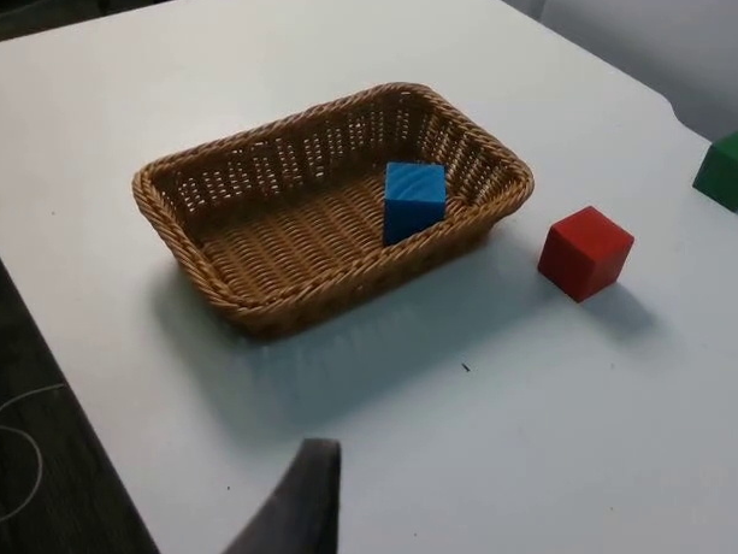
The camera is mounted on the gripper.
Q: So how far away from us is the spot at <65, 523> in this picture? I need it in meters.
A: It's 1.288 meters away.
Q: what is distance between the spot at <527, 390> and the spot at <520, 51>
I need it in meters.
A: About 0.521 meters.
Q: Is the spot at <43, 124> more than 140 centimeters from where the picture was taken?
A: no
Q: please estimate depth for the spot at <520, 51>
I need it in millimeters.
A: 914 millimeters.
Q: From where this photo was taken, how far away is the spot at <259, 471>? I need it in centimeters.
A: The camera is 48.4 centimeters from the spot at <259, 471>.
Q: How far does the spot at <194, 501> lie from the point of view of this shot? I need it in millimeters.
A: That's 466 millimeters.
